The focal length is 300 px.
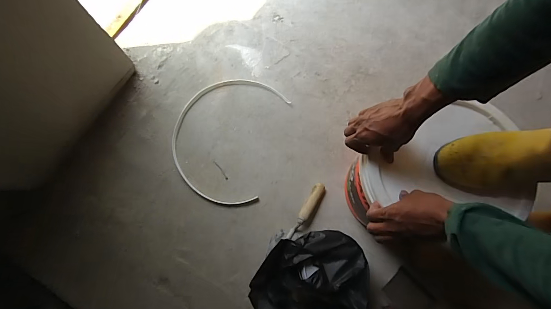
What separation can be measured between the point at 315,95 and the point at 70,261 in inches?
35.95

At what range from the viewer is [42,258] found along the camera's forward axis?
2.869ft

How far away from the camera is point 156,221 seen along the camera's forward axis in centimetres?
93.7

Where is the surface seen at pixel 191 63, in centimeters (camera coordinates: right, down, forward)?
(-30.0, -32.4, 106.2)

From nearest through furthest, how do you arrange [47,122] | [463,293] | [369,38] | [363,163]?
[363,163] → [463,293] → [47,122] → [369,38]

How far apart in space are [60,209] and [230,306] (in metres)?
0.599

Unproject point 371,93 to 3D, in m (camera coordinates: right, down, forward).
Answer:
(0.324, -0.204, 1.005)

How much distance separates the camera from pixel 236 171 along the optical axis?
3.167 ft

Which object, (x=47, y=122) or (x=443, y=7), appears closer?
(x=47, y=122)

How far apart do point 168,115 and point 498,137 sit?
0.919 metres

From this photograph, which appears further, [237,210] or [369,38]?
[369,38]

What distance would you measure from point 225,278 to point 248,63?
0.712 m

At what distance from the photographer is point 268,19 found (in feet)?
3.571

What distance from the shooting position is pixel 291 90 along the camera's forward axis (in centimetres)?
102.0

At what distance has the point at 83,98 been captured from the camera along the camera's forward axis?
957 mm

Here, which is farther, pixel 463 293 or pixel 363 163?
pixel 463 293

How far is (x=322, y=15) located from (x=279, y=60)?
235 millimetres

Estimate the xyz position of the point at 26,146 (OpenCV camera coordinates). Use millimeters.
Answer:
(-753, -25, 904)

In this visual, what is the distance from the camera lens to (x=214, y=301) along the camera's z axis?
0.873 metres

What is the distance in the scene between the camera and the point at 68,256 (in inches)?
35.09

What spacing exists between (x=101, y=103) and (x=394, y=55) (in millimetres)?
1015

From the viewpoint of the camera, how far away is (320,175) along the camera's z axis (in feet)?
3.175

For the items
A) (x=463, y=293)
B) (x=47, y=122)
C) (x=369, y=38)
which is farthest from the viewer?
(x=369, y=38)
